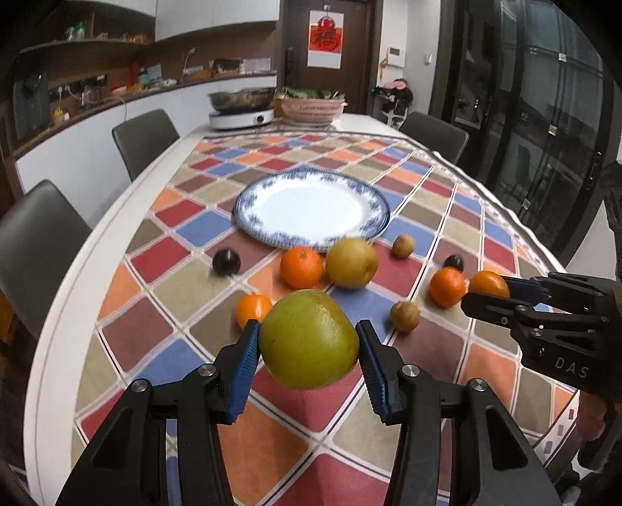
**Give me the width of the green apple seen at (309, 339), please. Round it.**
4 cm

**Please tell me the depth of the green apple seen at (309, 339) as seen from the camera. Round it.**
9 cm

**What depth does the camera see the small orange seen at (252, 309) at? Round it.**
18 cm

